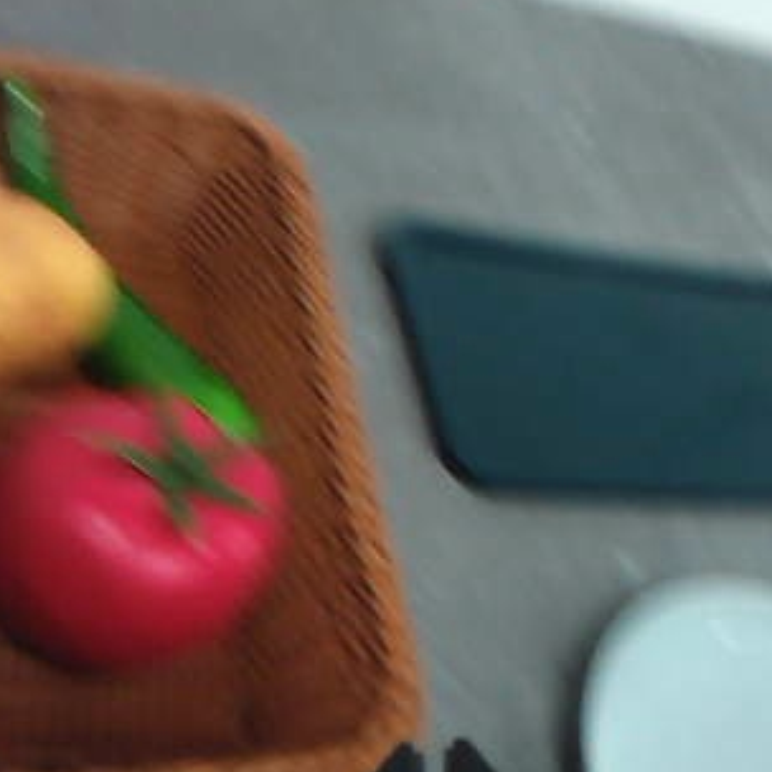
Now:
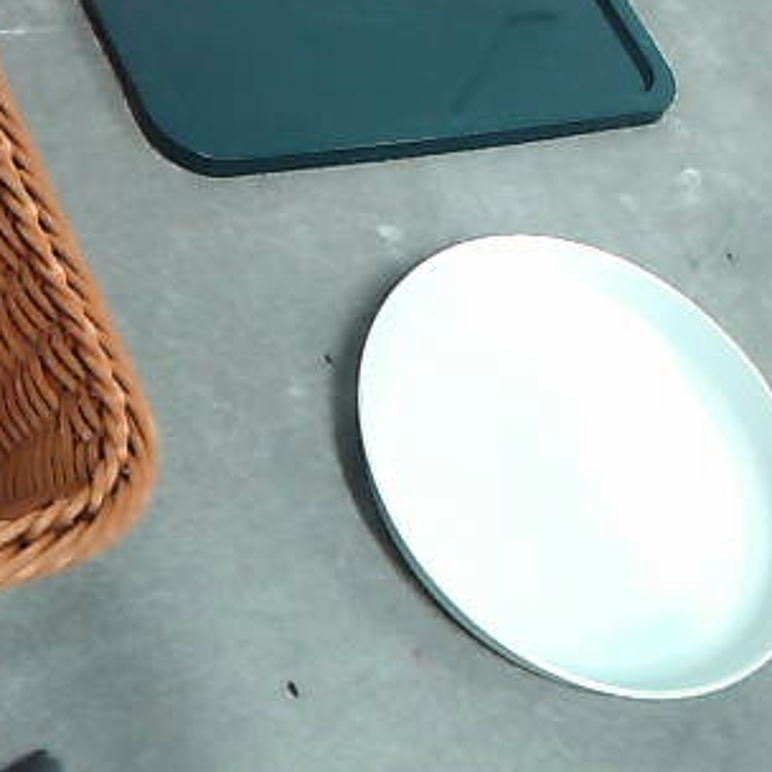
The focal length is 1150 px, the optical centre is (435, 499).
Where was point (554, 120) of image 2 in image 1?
out of view
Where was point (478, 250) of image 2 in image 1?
[716, 600]
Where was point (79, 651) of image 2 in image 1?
out of view
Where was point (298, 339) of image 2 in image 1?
[540, 650]
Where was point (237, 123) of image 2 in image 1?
[516, 455]
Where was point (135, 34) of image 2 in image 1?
[444, 372]
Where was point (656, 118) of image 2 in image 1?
out of view
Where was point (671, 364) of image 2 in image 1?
out of view
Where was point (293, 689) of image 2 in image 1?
out of view
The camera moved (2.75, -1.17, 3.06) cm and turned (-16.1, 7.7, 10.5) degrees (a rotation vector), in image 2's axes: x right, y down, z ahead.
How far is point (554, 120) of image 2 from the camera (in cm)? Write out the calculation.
In image 1: out of view, so can't triangulate
Estimated depth ≈ 50.4 cm
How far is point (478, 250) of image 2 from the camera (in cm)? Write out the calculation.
In image 1: (716, 600)
Lens distortion: small
With the camera's turn undone = (716, 600) rotated by (16.1, -7.7, -10.5) degrees = (544, 237)
Parallax in x = 544 - 478 = 66 px
Pixels from centre = 544 - 435 = 109 px
Depth = (focal length · move right - pixels from centre · move ahead) / parallax = (1150 · 2.75 - 109 · 3.06) / 66 = (3162.5 - 333.54) / 66 = 2828.96 / 66 = 42.9 cm
